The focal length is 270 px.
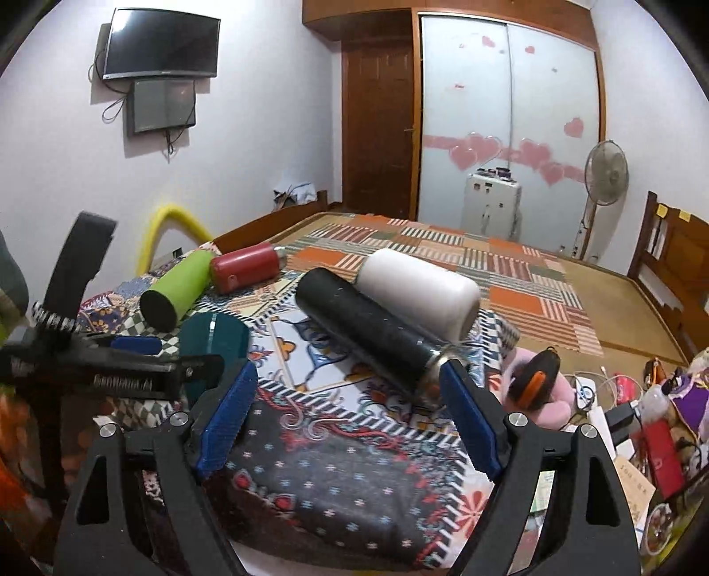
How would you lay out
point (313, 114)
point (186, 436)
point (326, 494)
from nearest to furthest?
point (186, 436)
point (326, 494)
point (313, 114)

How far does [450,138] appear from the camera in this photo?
1.749 meters

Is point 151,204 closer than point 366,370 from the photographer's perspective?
No

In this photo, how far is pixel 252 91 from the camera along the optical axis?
4.786 feet

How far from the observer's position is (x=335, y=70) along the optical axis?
7.370 ft

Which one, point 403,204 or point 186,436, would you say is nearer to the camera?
point 186,436

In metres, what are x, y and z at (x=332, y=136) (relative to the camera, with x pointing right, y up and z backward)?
(-0.153, 1.726, -2.655)

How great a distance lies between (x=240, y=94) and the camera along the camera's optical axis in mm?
1381

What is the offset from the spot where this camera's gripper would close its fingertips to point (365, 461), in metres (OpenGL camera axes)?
(0.014, -0.093, -0.054)

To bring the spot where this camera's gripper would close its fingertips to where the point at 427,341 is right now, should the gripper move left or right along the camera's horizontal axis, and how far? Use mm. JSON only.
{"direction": "right", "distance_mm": 65}

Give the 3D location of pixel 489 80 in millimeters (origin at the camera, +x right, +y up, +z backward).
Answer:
(1068, 1589, -1361)

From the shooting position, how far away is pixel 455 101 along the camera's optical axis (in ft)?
5.169

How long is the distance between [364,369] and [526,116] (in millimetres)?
2207

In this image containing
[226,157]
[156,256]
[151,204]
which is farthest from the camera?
[226,157]

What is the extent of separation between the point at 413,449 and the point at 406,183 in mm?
2811

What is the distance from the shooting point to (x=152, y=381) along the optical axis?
0.373 ft

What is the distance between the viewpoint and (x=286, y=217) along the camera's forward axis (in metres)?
1.249

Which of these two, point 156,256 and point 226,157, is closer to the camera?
point 156,256

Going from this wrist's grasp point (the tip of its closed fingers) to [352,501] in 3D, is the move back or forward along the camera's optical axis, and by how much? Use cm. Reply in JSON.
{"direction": "forward", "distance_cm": 2.3}

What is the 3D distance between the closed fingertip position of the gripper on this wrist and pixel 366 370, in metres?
0.151

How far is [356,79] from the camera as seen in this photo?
224.3cm

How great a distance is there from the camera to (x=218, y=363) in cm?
17.4

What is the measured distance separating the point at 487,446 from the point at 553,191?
90.17 inches

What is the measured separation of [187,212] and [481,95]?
2.176m

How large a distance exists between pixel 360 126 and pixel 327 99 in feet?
1.544

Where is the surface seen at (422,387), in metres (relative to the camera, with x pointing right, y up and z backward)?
(0.059, -0.073, -0.201)

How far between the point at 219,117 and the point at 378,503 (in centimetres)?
188.1
